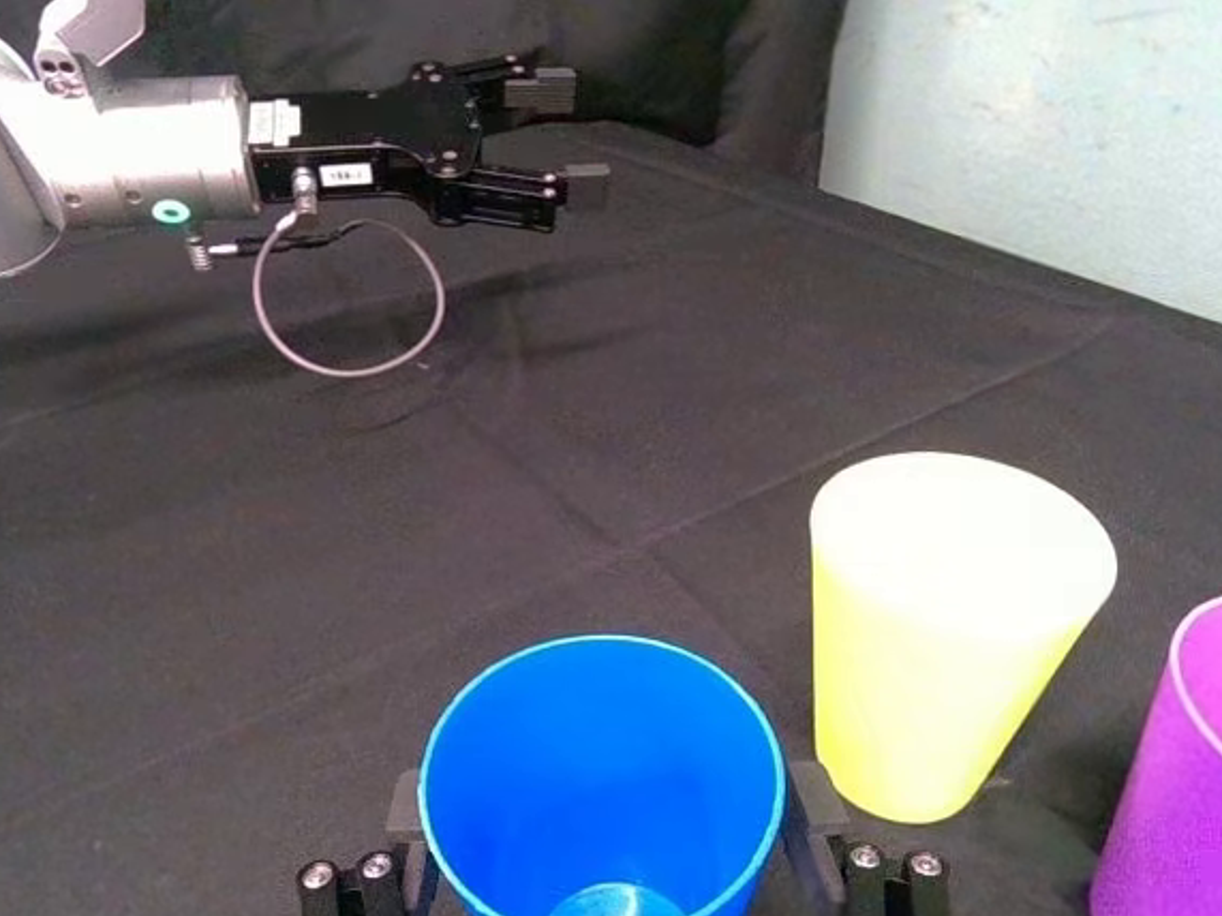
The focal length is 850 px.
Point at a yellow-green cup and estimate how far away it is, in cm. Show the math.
Location: (938, 700)
Opposite edges: (811, 549), (1035, 699)
Span in the image = sqrt((1035 - 811)^2 + (699 - 549)^2) = 270 px
Real span ≈ 5.9 cm
Depth = focal length * real span / span in the image = 850 * 5.9 / 270 = 18.6 cm
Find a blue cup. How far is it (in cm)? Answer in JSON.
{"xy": [604, 788], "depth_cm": 18.7}
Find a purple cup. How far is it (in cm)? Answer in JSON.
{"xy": [1165, 872], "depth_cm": 16.3}
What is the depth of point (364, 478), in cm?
37.0
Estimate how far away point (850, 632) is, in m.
0.185
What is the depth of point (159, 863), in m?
0.231
